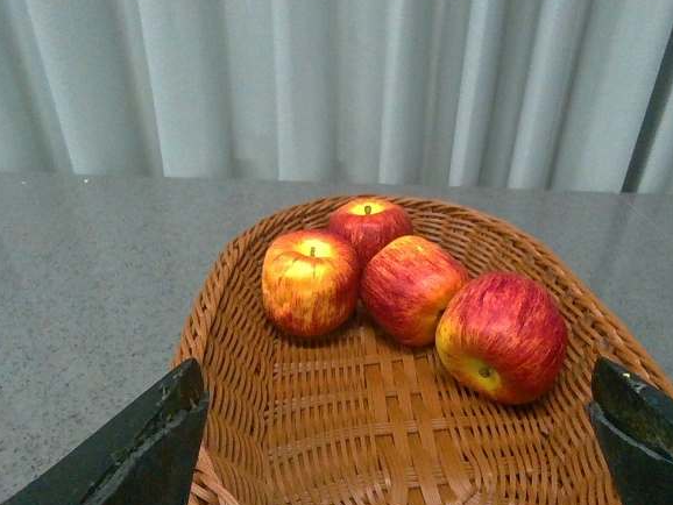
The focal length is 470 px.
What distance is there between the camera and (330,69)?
611mm

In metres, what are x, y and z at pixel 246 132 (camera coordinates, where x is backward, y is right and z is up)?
(-0.681, -0.130, 0.174)

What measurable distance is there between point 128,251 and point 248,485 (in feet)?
1.10

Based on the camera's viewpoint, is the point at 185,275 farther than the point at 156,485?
Yes

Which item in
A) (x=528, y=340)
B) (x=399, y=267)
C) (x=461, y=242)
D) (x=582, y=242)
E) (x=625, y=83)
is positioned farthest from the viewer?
(x=625, y=83)

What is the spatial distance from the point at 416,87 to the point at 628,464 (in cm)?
58.9

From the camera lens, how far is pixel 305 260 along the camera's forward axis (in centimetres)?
29.8

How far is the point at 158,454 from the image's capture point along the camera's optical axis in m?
0.08

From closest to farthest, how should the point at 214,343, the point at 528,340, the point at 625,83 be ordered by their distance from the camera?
the point at 528,340 < the point at 214,343 < the point at 625,83

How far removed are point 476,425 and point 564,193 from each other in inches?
18.90

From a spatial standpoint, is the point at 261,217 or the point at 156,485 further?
the point at 261,217

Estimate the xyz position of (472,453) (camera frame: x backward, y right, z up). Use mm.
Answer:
(-239, 72, -106)

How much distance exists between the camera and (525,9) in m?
0.58

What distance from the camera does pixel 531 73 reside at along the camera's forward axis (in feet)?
1.93

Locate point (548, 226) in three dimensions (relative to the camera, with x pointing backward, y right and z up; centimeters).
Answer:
(-53.6, 24.8, 3.1)

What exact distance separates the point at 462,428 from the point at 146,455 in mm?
218

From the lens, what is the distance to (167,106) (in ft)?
2.04

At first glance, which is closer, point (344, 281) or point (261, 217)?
point (344, 281)

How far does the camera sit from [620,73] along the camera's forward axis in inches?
22.62

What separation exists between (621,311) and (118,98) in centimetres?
66.3

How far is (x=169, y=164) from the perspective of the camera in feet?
2.18

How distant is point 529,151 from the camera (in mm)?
626

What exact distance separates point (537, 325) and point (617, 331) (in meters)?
0.05
